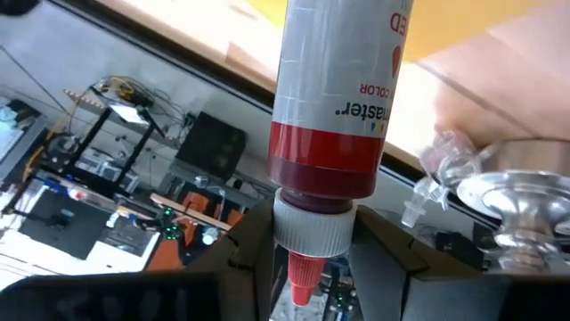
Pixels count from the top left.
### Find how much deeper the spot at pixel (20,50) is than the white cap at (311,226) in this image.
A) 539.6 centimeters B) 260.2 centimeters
B

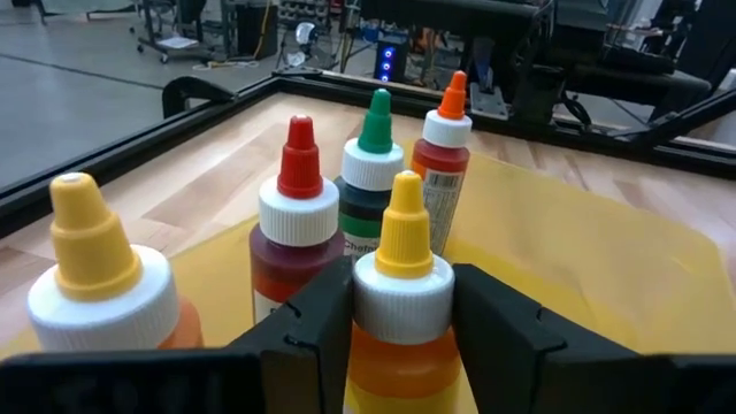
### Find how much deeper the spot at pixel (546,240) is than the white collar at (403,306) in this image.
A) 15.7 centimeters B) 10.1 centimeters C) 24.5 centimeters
A

